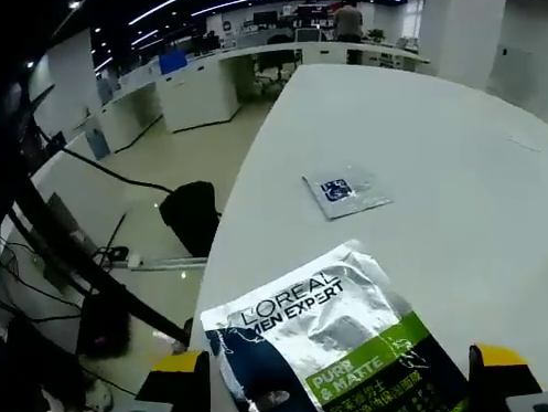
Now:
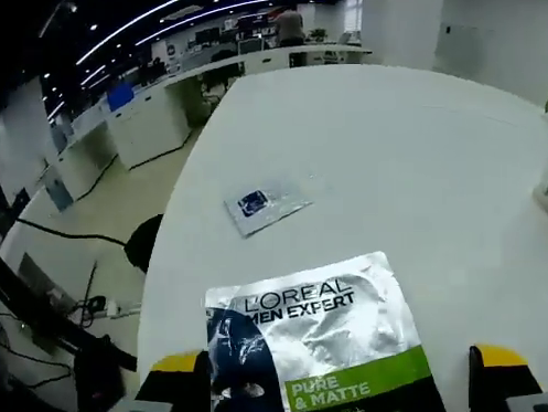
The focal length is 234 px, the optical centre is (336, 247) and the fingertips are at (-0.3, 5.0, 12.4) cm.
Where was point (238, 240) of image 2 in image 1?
[323, 221]
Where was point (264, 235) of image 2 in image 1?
[347, 222]
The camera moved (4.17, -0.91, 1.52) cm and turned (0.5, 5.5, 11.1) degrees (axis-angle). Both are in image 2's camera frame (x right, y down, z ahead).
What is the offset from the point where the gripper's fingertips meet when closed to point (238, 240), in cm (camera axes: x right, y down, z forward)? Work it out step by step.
Match in image 1: (323, 221)
Lens distortion: too large to triangulate
Depth by eye ≈ 16.6 cm
Right of the camera ≈ -7.4 cm
Down from the camera ≈ -0.5 cm
Offset = (right, down, depth) - fingertips = (-7.4, -0.5, 16.6) - (-0.3, 5.0, 12.4) = (-7.1, -5.5, 4.2) cm
Would the fingertips close on that exact spot? no
